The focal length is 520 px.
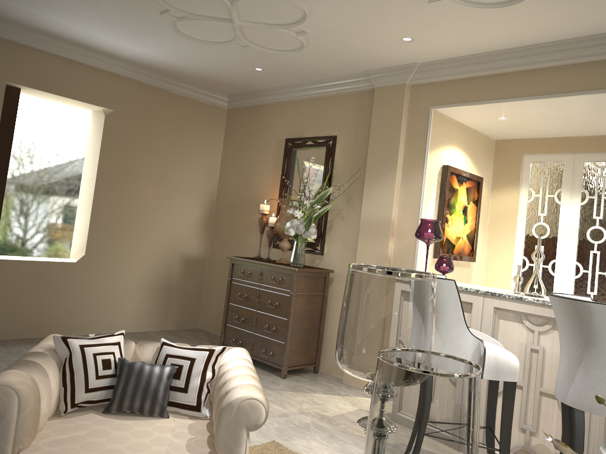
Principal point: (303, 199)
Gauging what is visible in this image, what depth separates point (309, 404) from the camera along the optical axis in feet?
10.8

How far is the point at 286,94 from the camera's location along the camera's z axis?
4799mm

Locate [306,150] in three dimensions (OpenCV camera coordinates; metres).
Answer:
(0.03, -0.42, 4.58)

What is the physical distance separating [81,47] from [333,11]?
236 cm

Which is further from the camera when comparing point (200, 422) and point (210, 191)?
point (210, 191)

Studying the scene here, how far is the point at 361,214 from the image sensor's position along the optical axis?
4.00 m

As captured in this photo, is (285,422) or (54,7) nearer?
(285,422)

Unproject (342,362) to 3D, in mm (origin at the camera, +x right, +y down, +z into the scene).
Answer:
(102, 423, 1354)

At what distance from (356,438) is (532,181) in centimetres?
259

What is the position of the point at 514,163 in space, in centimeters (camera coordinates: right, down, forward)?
(178, -30, 440)

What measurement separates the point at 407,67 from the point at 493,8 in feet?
3.81

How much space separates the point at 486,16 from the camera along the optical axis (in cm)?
291

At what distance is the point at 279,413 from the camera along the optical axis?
3080mm

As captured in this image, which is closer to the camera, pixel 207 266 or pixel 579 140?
pixel 579 140

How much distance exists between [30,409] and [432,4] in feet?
8.51

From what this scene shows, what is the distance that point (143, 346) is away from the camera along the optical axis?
6.89ft

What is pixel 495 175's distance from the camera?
4.50 m

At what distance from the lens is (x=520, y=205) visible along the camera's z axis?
4330 mm

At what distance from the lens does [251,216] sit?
16.3 feet

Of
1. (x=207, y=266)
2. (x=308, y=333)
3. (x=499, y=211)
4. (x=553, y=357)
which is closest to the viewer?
(x=553, y=357)

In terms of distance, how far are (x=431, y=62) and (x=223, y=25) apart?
1484 millimetres

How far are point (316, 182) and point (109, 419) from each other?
291 cm

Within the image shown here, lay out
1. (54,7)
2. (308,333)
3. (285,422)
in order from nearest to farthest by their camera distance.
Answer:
(285,422) < (54,7) < (308,333)
